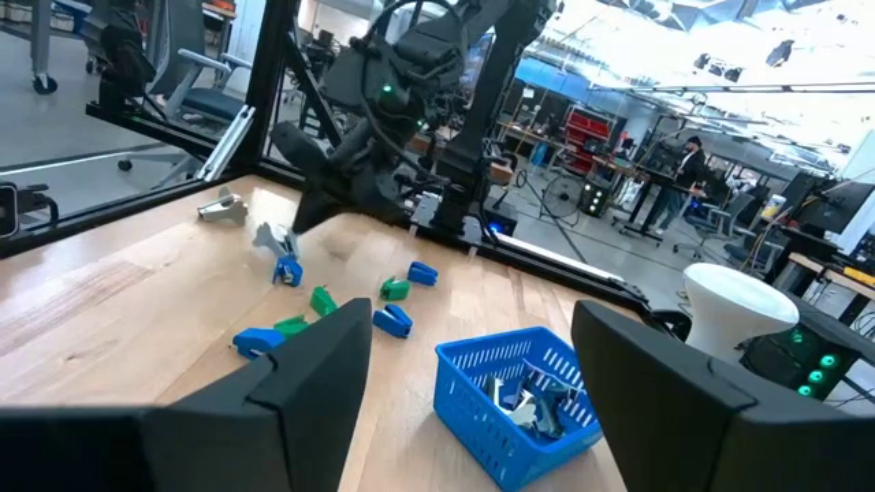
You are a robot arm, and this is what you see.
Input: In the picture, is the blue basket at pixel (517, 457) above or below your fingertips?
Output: Below.
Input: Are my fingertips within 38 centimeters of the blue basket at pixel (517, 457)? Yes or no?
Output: Yes.
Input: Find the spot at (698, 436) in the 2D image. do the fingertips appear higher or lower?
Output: Higher.
